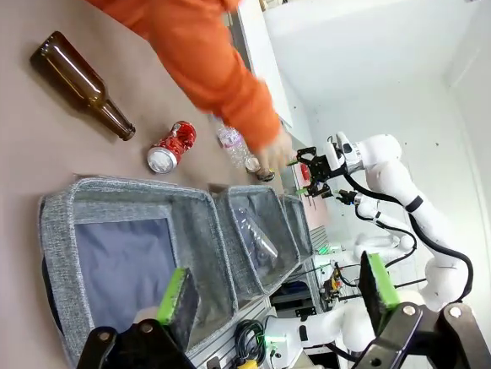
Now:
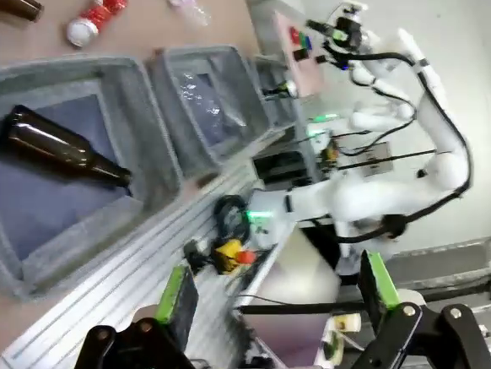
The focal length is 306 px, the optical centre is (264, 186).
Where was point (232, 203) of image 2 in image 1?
[250, 327]
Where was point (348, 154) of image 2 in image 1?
[351, 284]
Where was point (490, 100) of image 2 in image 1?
[486, 222]
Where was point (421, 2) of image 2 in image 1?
[421, 134]
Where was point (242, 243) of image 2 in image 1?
[257, 364]
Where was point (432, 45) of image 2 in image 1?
[431, 175]
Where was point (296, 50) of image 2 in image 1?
[306, 185]
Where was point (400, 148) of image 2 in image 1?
[399, 277]
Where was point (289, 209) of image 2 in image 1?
[305, 337]
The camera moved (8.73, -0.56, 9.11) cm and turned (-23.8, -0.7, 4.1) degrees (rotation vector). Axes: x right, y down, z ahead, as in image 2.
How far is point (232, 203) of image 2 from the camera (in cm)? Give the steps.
In image 1: (250, 327)
Lens distortion: too large to triangulate
Depth by eye ≈ 93.8 cm
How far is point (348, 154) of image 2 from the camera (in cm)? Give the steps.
In image 1: (351, 284)
Lens distortion: too large to triangulate
Depth by eye ≈ 263.1 cm
